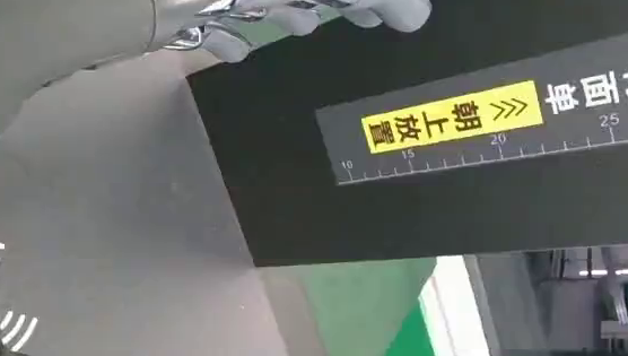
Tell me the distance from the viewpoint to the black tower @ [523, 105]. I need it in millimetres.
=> 232 mm
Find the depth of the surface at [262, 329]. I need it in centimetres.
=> 36.4 cm
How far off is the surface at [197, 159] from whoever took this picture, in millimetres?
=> 332 mm
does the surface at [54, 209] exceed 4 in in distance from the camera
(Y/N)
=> Y
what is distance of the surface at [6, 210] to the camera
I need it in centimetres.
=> 22.5 cm
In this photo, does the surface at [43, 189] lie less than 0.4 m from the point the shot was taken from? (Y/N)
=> Y
